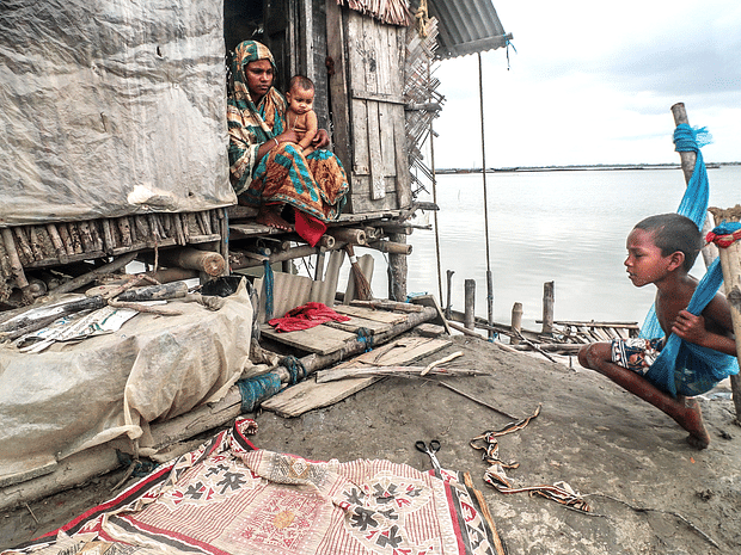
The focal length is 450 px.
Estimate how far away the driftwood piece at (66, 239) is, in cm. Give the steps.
Endpoints: (63, 223), (67, 255)
Actual size ≈ 22.5 cm
Size in the image = √((67 - 63)² + (255 - 223)²) = 32 px
Depth = focal length · actual size / size in the image = 450 · 22.5 / 32 = 316.4 cm
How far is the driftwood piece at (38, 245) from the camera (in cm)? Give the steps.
Endpoints: (36, 225), (41, 260)
Actual size ≈ 23.3 cm
Size in the image = √((41 - 36)² + (260 - 225)²) = 35 px
Depth = focal length · actual size / size in the image = 450 · 23.3 / 35 = 299.6 cm
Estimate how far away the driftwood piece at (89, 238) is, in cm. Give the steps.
Endpoints: (85, 221), (92, 251)
Actual size ≈ 22.4 cm
Size in the image = √((92 - 85)² + (251 - 221)²) = 31 px
Depth = focal length · actual size / size in the image = 450 · 22.4 / 31 = 325.2 cm
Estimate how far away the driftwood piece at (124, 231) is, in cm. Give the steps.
Endpoints: (122, 217), (127, 246)
Actual size ≈ 23.0 cm
Size in the image = √((127 - 122)² + (246 - 217)²) = 29 px
Depth = focal length · actual size / size in the image = 450 · 23.0 / 29 = 356.9 cm
